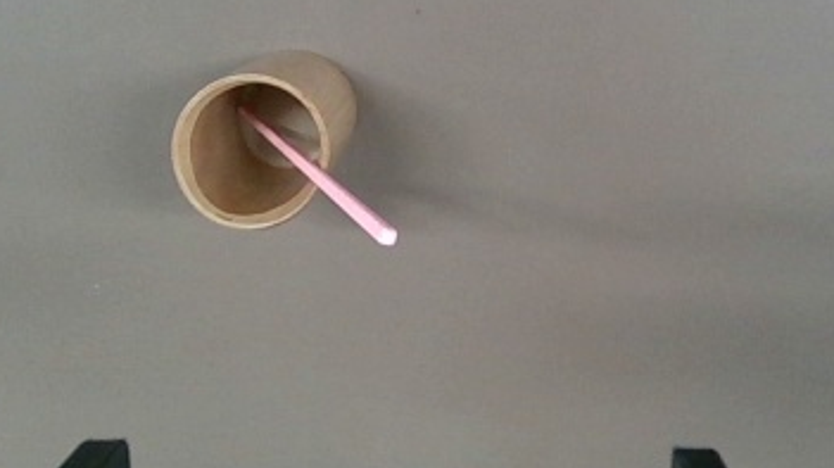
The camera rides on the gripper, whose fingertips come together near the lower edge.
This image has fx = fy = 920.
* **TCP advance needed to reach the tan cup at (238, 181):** 37.0cm
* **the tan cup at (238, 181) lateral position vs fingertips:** left: 11.9cm
